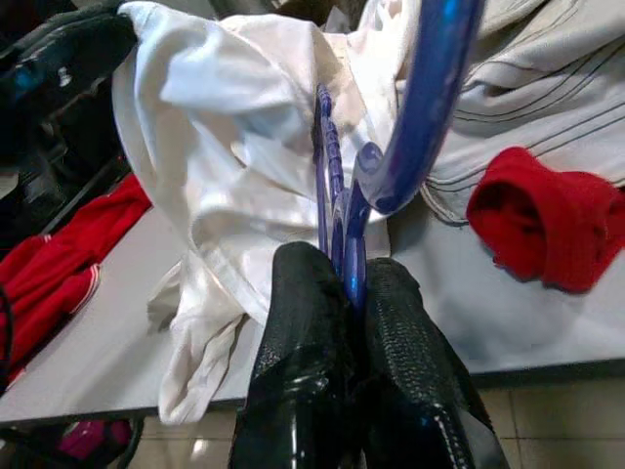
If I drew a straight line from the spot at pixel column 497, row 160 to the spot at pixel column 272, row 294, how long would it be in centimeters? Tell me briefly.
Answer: Around 16.0cm, point to point.
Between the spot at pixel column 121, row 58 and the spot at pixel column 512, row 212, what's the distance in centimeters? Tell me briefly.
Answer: Roughly 20.8cm in a straight line.
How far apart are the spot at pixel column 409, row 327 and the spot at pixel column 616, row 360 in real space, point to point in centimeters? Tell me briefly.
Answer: I get 15.1cm.
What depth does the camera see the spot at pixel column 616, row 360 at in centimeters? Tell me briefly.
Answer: It's 16.2cm away.
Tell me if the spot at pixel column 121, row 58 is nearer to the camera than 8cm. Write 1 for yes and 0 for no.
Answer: 0
